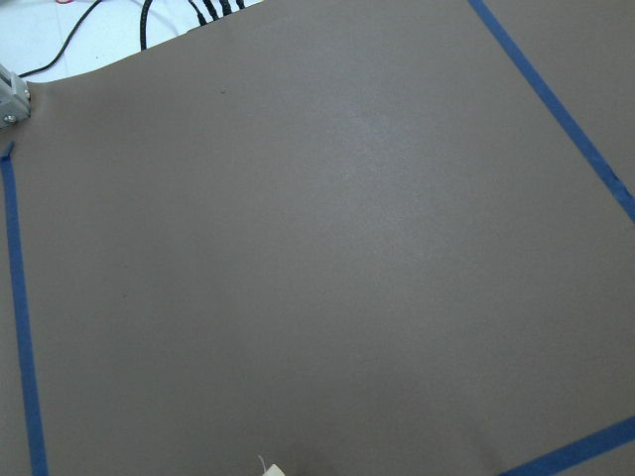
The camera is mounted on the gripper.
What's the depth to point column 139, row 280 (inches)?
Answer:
12.5 in
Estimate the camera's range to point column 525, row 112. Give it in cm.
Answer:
32.2 cm
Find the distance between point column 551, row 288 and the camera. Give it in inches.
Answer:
10.8 in
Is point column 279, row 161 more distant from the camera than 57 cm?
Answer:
No
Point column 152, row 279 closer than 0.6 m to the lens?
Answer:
Yes
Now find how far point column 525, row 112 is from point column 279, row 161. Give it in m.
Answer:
0.178 m
